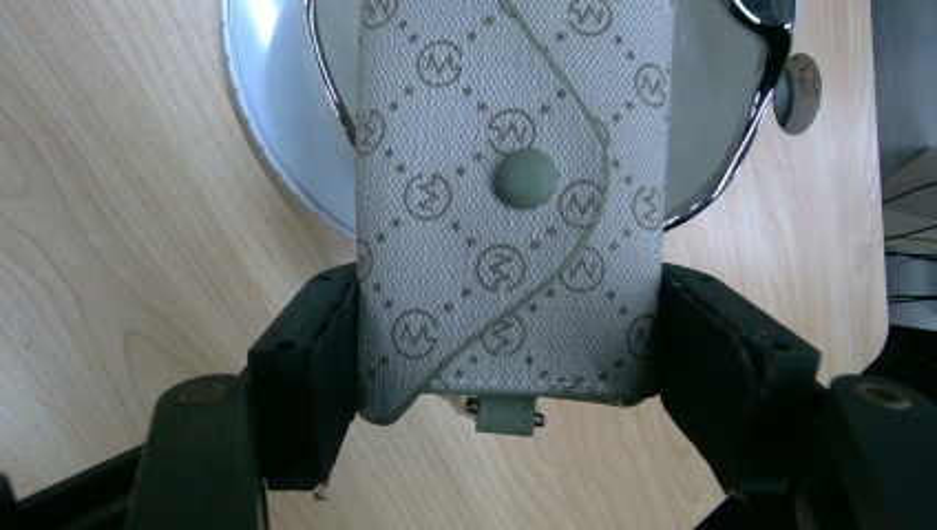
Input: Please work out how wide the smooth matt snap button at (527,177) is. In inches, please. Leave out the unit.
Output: 0.4
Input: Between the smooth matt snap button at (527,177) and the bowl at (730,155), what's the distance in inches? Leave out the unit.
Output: 3.3
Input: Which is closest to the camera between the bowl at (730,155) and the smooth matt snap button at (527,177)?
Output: smooth matt snap button
